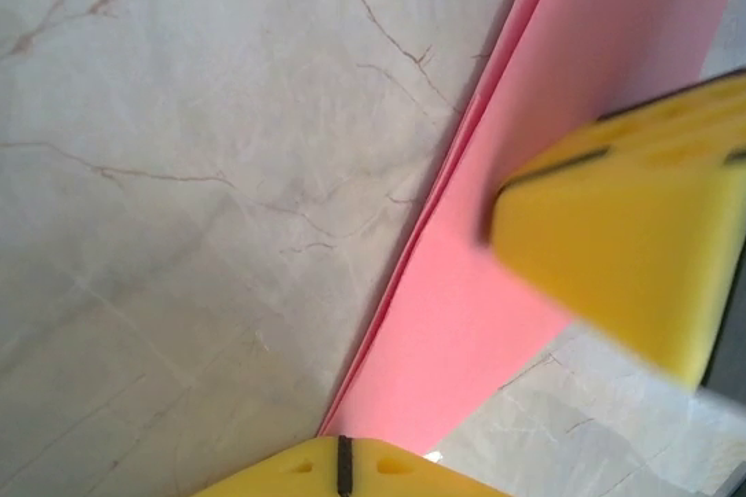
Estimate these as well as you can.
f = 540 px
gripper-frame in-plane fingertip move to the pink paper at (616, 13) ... Right 6.2 cm, then up 7.1 cm.
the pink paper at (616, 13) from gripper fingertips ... 11.5 cm.
